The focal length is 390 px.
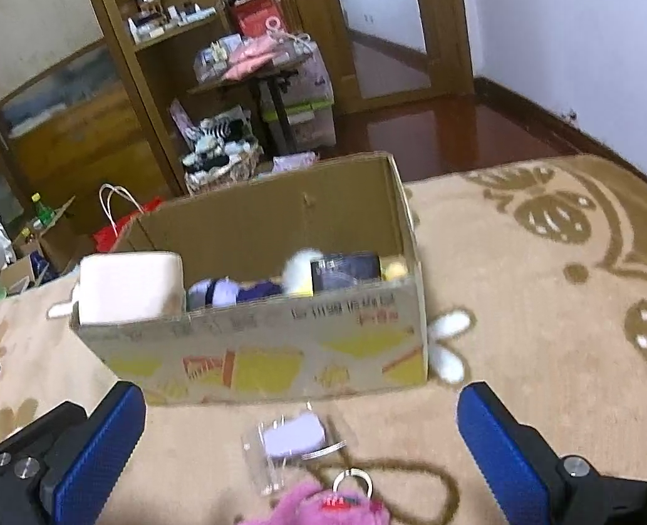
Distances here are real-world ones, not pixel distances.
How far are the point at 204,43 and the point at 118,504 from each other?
1489 mm

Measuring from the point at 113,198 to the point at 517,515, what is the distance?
1.618 meters

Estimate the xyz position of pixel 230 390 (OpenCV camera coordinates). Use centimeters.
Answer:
(-6.8, 9.4, 26.8)

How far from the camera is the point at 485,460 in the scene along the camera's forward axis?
8.6 centimetres

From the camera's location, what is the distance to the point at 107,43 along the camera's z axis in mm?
986

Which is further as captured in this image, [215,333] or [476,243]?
[476,243]

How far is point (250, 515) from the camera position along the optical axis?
0.696 feet

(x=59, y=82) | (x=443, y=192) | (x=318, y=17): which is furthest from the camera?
(x=318, y=17)

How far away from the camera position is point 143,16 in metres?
1.074

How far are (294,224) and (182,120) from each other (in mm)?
1259

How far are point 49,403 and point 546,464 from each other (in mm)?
439

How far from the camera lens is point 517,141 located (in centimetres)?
146.4

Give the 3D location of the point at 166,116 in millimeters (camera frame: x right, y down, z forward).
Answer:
(-558, -533, 1241)

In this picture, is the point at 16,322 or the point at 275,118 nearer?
the point at 16,322

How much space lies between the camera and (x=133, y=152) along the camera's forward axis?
1311 mm

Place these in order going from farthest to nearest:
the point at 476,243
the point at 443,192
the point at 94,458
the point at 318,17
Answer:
the point at 318,17
the point at 443,192
the point at 476,243
the point at 94,458

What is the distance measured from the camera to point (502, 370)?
9.68 inches

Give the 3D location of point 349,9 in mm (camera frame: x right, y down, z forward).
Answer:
(147, -1260, 1622)

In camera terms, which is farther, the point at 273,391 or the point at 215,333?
the point at 273,391

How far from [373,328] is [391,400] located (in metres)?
0.075

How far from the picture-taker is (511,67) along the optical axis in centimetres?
153.8

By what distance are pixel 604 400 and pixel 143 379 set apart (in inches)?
13.51

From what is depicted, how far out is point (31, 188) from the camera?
1289 mm
